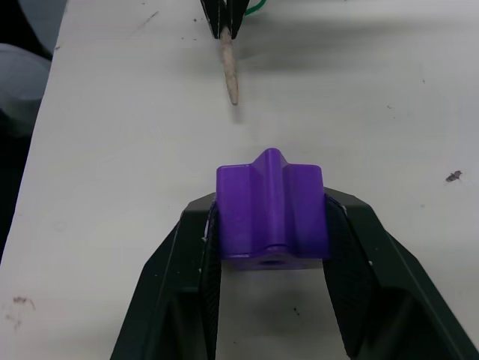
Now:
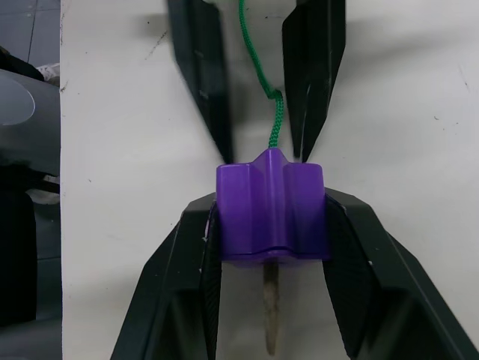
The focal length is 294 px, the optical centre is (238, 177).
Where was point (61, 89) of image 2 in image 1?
[56, 48]
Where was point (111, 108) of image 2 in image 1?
[96, 68]
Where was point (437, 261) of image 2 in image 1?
hidden
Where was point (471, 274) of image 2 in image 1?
hidden
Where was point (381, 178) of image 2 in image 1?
[326, 153]
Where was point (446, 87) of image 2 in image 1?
[406, 83]
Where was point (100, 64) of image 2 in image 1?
[95, 33]
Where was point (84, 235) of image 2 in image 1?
[46, 168]
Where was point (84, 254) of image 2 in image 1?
[41, 184]
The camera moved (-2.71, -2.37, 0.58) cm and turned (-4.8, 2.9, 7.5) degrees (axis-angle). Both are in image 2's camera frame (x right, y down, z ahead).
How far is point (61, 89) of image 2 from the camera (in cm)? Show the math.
Match in image 1: (56, 48)
Lens distortion: small
Without the rotation = (56, 48) rotated by (4.8, -2.9, -7.5) degrees = (9, 40)
Disparity in x = 9 − 61 = -52 px
Pixels from centre = 9 − 238 = -229 px
Depth = (focal length × move right − pixels from centre × move ahead) / disparity = (294 × (-2.71) − (-229) × 0.58) / (-52) = (-796.74 − (-132.82)) / (-52) = -663.92 / (-52) = 12.8 cm
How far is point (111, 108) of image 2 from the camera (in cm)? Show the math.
Match in image 1: (96, 68)
Lens distortion: small
Without the rotation = (96, 68) rotated by (4.8, -2.9, -7.5) degrees = (56, 58)
Disparity in x = 56 − 111 = -55 px
Pixels from centre = 56 − 238 = -182 px
Depth = (focal length × move right − pixels from centre × move ahead) / disparity = (294 × (-2.71) − (-182) × 0.58) / (-55) = (-796.74 − (-105.56)) / (-55) = -691.18 / (-55) = 12.6 cm
